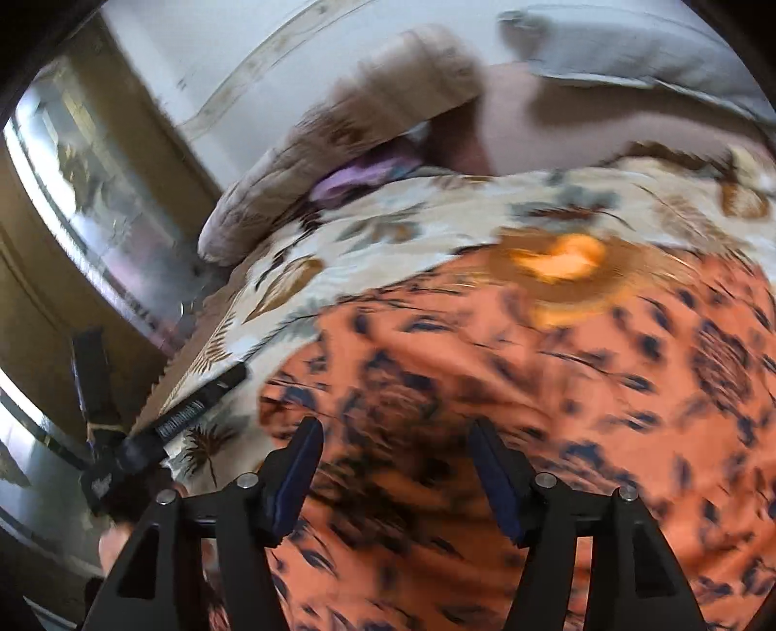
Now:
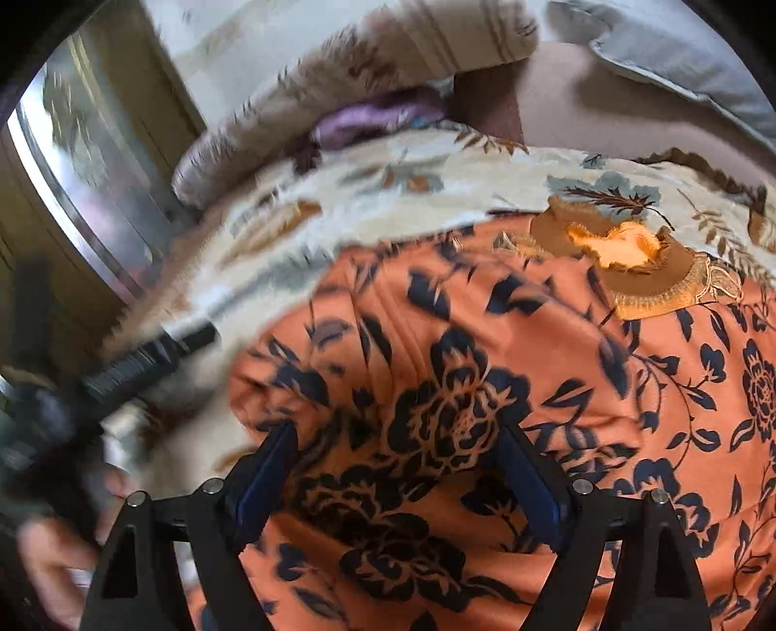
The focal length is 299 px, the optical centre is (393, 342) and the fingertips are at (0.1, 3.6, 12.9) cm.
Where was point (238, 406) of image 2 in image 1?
[265, 422]
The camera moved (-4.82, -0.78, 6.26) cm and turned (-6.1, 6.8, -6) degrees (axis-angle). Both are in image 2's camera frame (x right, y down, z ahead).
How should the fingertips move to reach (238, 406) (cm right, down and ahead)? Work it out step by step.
Same point in image 1: (265, 422)
Lens distortion: too large to triangulate
Depth ≈ 15.6 cm
Right of the camera ≈ -9.1 cm
Down from the camera ≈ 3.7 cm
Offset = (right, down, depth) - fingertips = (-9.1, 3.7, 15.6) - (0.1, 3.6, 12.9) = (-9.2, 0.1, 2.7) cm
Between the fingers? no
